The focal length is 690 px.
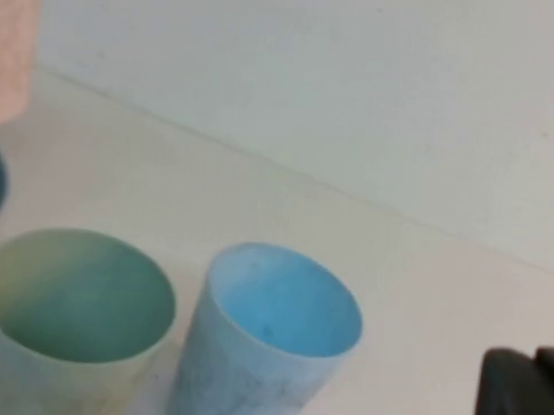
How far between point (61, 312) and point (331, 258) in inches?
10.49

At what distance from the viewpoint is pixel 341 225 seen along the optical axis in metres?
0.59

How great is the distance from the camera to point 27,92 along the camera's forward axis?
0.42 meters

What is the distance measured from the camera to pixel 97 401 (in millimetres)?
257

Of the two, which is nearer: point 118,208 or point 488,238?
point 118,208

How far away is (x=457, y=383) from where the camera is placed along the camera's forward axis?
473 mm

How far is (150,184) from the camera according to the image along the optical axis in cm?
52.2

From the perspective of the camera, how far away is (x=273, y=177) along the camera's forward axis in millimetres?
611

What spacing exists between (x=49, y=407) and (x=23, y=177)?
248mm

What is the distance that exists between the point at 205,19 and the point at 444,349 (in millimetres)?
322

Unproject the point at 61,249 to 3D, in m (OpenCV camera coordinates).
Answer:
(-0.093, 0.018, 0.296)

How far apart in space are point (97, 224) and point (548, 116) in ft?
1.30

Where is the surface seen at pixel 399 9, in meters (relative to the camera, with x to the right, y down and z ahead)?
(0.099, -0.160, 0.564)

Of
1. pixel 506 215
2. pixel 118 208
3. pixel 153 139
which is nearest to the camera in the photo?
pixel 118 208

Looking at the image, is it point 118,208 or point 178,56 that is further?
point 178,56

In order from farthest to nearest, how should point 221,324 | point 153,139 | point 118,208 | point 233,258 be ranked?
point 153,139, point 118,208, point 233,258, point 221,324

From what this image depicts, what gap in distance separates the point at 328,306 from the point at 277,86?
0.967ft

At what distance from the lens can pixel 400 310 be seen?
0.52 meters

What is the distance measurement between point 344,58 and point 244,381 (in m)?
0.35

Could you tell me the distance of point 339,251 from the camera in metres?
0.55

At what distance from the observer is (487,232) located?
67.0cm

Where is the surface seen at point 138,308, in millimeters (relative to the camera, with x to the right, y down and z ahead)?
(-62, 45, 305)

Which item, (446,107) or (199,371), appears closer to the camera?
(199,371)
